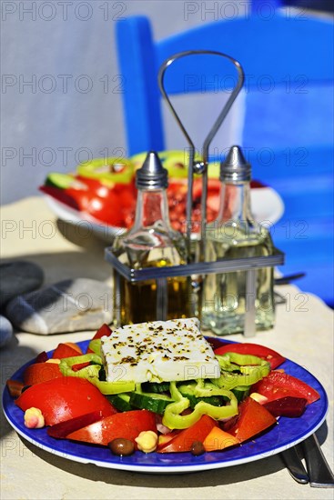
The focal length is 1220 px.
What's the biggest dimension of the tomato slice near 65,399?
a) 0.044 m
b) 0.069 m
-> b
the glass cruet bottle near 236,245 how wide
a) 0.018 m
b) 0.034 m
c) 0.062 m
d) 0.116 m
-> c
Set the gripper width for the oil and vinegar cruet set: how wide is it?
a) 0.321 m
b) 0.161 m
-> b
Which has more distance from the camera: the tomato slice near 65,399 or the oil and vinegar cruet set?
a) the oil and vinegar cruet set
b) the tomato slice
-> a
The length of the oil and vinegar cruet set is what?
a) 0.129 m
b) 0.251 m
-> b
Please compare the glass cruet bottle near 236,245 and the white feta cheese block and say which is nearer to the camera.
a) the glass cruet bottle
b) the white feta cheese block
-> b
